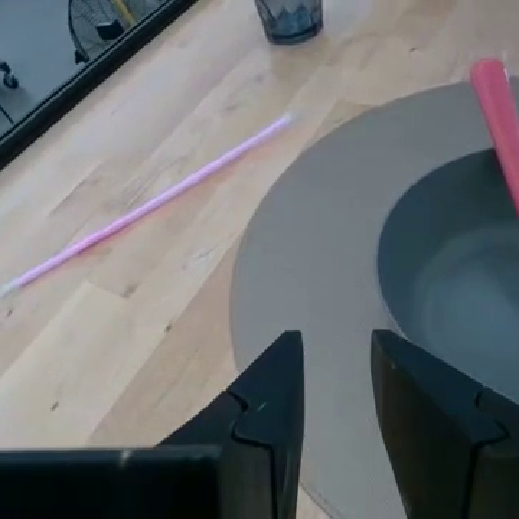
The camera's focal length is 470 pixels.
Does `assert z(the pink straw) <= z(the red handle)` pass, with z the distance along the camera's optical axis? no
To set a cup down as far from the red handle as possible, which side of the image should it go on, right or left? left
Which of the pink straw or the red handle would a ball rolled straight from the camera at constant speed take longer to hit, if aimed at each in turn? the pink straw
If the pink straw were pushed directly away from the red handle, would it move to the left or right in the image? left
